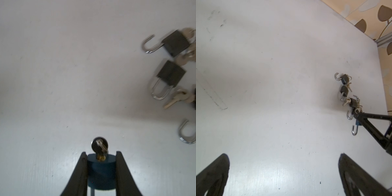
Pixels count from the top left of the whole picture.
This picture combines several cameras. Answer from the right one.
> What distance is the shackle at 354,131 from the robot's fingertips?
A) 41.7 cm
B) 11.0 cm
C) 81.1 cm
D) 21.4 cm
A
